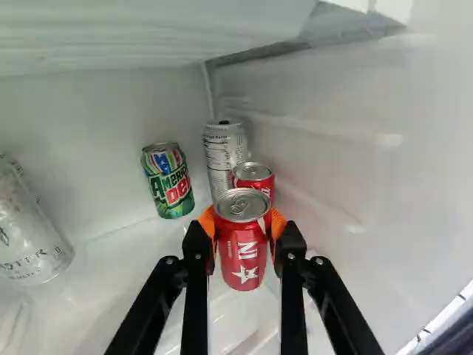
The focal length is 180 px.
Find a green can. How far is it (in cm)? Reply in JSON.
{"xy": [163, 159], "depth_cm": 25.1}
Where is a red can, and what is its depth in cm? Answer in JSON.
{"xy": [250, 174], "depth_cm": 22.6}
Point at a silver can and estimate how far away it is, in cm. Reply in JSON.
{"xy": [225, 146], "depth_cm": 22.9}
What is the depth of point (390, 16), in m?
0.093
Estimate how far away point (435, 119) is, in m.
0.105
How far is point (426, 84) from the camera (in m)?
0.103
